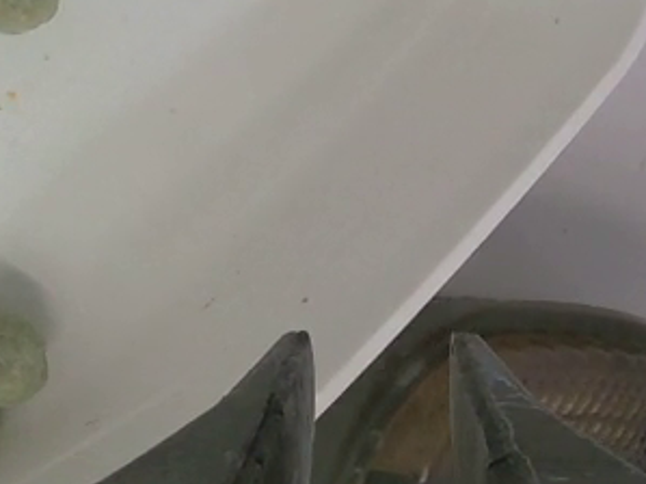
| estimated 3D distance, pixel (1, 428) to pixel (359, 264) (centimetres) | 13.1 |
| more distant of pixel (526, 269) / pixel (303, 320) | pixel (526, 269) |
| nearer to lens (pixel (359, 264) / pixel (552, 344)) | pixel (359, 264) |
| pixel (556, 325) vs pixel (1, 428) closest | pixel (1, 428) |
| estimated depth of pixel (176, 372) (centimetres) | 32.0 |
